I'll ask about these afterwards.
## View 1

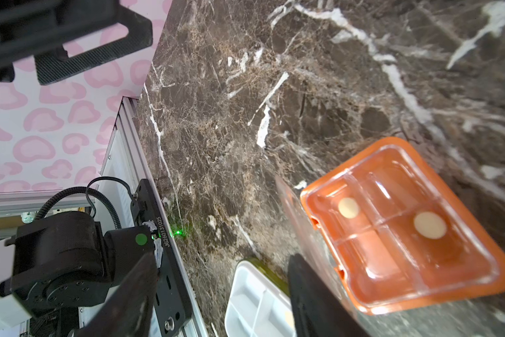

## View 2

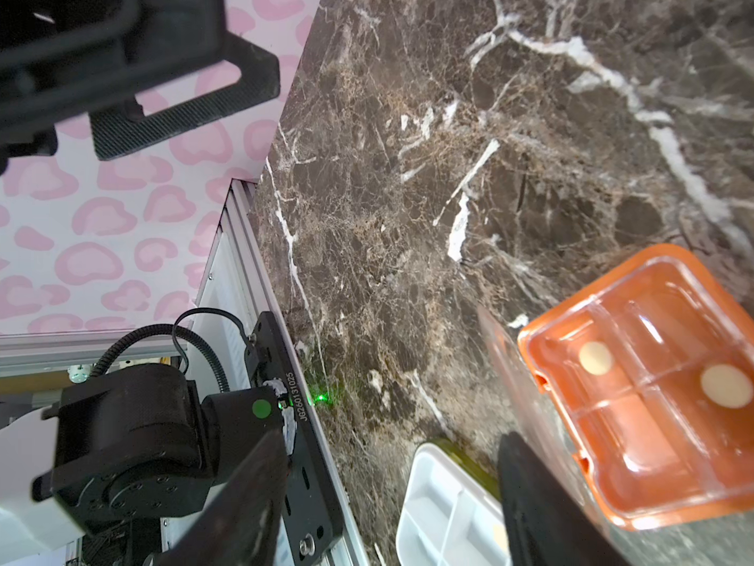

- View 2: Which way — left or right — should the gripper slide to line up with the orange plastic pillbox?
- Right.
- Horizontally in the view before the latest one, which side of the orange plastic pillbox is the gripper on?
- Left.
